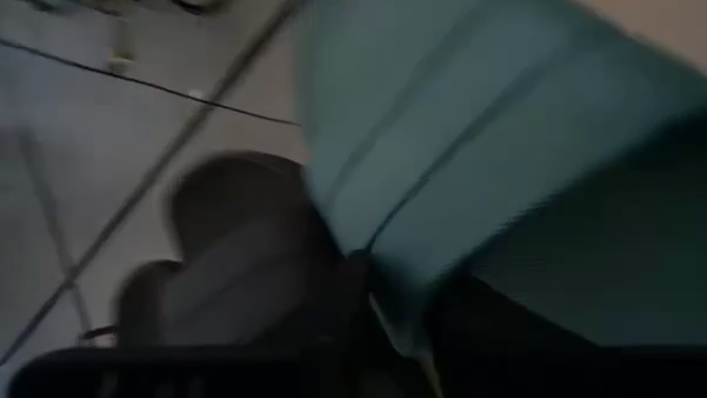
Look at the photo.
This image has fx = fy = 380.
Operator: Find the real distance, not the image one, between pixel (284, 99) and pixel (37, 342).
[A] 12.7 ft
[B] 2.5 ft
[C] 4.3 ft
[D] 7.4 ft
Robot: D
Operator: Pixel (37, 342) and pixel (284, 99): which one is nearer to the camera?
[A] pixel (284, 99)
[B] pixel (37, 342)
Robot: A
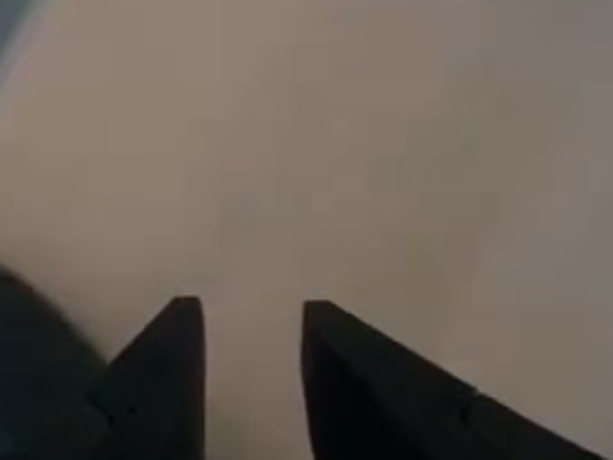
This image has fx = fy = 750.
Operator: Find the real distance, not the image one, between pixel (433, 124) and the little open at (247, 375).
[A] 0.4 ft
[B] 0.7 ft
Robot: A
